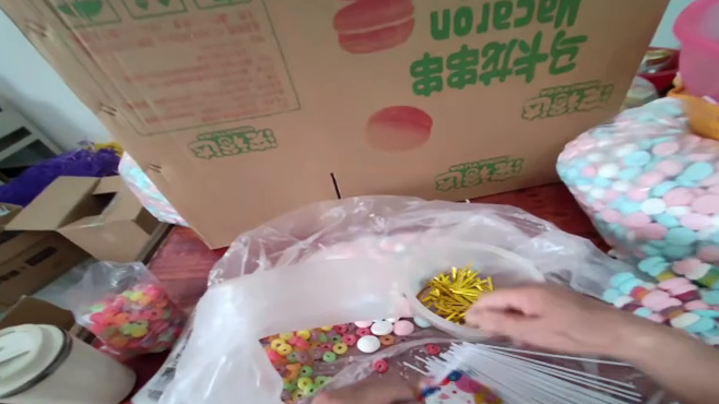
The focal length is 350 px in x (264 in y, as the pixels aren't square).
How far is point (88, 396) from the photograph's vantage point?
33.3 centimetres

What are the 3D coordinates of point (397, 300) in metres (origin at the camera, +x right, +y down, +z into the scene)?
(0.049, 0.166, 0.419)

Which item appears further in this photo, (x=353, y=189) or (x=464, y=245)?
(x=353, y=189)

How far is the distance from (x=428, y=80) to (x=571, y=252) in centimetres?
33.3

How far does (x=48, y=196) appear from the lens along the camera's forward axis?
150.4 centimetres

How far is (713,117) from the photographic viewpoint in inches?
17.07

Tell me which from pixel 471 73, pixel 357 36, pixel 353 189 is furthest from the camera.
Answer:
pixel 353 189

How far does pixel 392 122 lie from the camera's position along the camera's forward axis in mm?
514

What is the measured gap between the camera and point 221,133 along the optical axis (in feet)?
1.57

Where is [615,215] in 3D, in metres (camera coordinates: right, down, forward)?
(0.337, 0.024, 0.450)

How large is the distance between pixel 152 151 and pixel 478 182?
49.8 cm

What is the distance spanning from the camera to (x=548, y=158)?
0.62 metres

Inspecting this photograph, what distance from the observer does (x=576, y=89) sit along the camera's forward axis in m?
0.54

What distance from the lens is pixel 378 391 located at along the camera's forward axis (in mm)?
215

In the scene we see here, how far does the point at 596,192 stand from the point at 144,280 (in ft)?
2.05

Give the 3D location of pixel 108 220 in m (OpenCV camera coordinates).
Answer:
(-0.942, 0.098, 1.345)

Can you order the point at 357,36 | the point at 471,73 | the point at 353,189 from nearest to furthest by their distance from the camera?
the point at 357,36
the point at 471,73
the point at 353,189

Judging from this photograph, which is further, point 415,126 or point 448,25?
point 415,126

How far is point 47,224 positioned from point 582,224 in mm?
1743

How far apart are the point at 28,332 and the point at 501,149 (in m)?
0.67

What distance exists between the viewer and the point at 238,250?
366mm

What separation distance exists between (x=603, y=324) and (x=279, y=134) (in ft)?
1.47

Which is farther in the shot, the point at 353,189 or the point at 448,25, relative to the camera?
the point at 353,189
